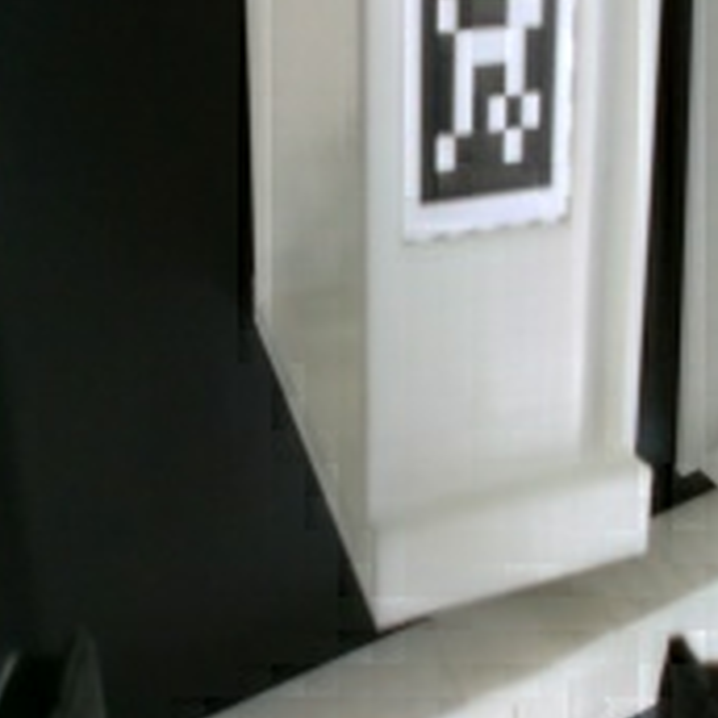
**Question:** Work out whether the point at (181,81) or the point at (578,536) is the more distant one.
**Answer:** point at (181,81)

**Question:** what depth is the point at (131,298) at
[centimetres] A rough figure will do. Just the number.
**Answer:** 18

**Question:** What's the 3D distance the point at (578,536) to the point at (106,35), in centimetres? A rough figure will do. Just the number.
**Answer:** 13

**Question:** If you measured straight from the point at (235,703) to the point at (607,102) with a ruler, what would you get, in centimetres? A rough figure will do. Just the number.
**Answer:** 16

